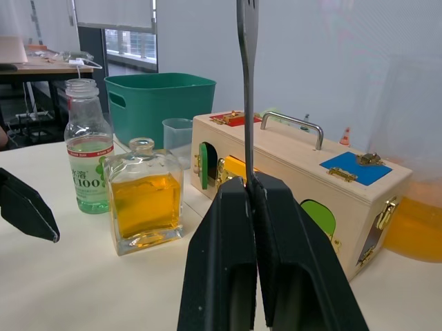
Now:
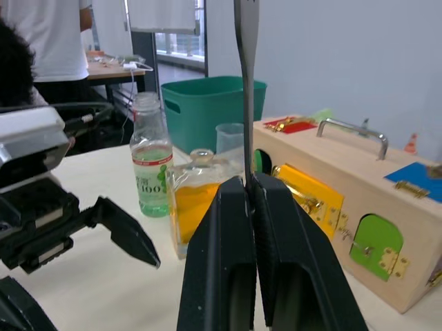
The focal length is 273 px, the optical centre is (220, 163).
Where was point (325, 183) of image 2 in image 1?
[267, 173]
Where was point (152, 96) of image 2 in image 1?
[89, 82]
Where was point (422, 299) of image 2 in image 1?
[354, 279]
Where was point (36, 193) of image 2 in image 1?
out of view
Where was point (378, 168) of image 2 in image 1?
[315, 157]
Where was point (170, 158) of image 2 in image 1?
[110, 149]
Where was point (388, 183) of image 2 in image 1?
[323, 170]
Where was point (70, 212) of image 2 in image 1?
out of view
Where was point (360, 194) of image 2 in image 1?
[298, 181]
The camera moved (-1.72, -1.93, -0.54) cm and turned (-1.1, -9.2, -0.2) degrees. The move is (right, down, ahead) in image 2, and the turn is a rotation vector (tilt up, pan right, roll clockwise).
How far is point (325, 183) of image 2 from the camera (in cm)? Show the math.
Match in image 1: (267, 173)
Lens distortion: small
Without the rotation = (267, 173) rotated by (1.1, 9.2, 0.2) degrees = (314, 168)
Disparity in y = 168 - 183 = -15 px
Pixels from centre = 168 - 163 = 5 px
Depth = (focal length * move down - pixels from centre * move ahead) / disparity = (273 * (-1.93) - 5 * (-0.54)) / (-15) = (-526.89 - (-2.7)) / (-15) = -524.19 / (-15) = 34.9 cm
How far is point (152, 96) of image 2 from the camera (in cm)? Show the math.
Match in image 1: (89, 82)
Lens distortion: small
Without the rotation = (89, 82) rotated by (1.1, 9.2, 0.2) degrees = (139, 81)
Disparity in y = 81 - 96 = -15 px
Pixels from centre = 81 - 163 = -82 px
Depth = (focal length * move down - pixels from centre * move ahead) / disparity = (273 * (-1.93) - (-82) * (-0.54)) / (-15) = (-526.89 - 44.28) / (-15) = -571.17 / (-15) = 38.1 cm
